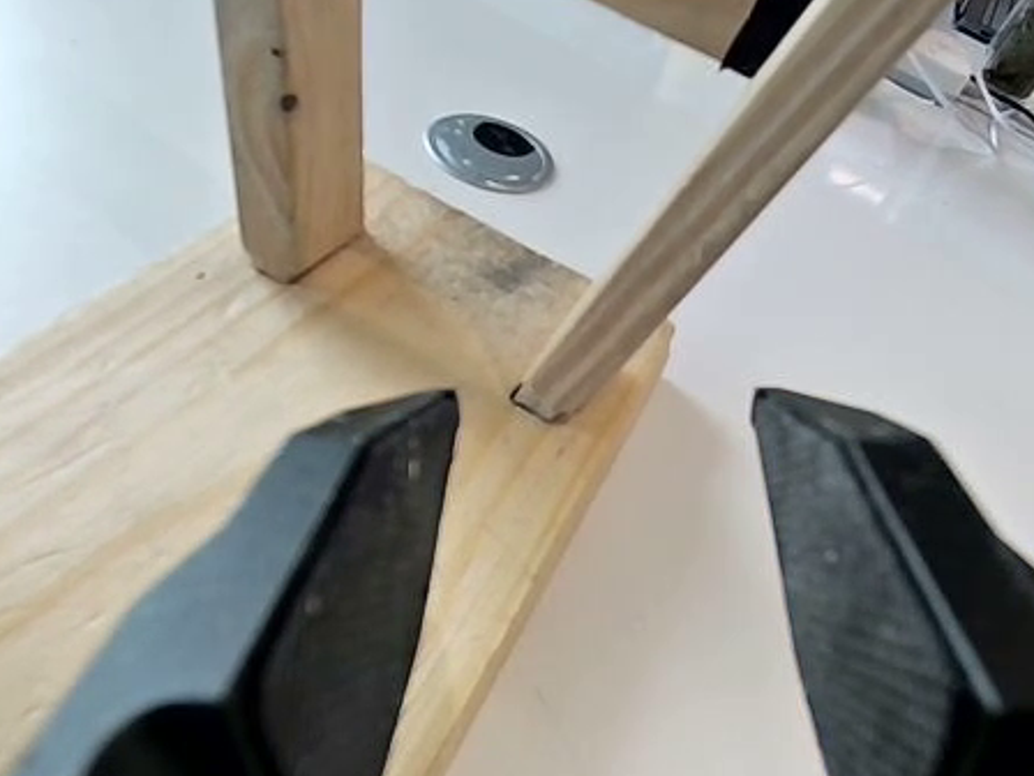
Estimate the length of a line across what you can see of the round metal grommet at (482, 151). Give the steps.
Real span ≈ 5.9 cm
Endpoints: (427, 133), (552, 174)
Span in pixels = √((552 − 427)² + (174 − 133)²) = 132 px
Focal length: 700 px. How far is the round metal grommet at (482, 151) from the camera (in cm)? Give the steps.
Distance = focal length × real span ÷ span in pixels = 700 × 5.9 ÷ 132 = 31.3 cm
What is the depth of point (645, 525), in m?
0.21
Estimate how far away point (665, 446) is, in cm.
23.9
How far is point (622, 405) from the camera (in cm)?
20.9
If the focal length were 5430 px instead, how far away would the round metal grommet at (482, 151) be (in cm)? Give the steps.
Distance = focal length × real span ÷ span in pixels = 5430 × 5.9 ÷ 132 = 242.7 cm
